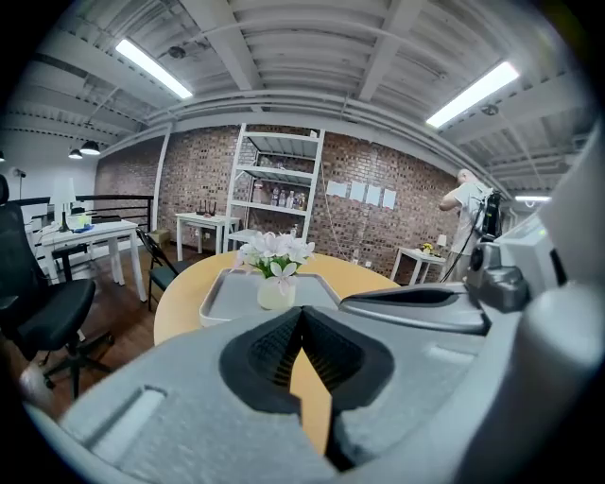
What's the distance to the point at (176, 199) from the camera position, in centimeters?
224
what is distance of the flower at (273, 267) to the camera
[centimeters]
31
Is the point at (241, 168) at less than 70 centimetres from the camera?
No.
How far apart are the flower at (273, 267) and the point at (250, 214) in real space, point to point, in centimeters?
216
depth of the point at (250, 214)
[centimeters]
226
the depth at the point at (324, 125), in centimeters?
195
